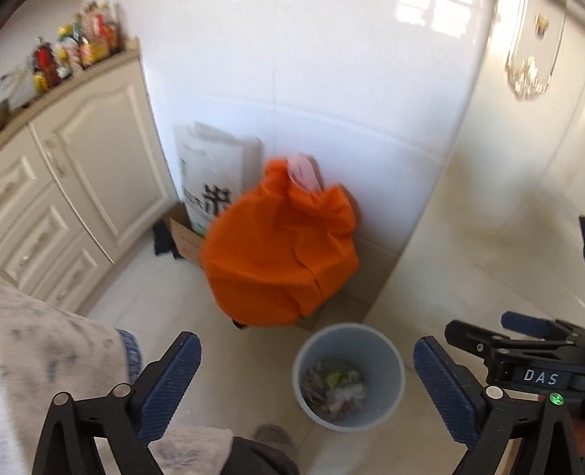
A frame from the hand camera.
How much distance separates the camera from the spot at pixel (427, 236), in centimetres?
37

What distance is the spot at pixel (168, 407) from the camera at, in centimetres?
7

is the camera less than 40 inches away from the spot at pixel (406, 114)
Yep.

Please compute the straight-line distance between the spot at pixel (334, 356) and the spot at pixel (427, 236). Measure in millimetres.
460

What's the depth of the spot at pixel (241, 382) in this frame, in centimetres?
69

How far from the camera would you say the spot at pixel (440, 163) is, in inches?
16

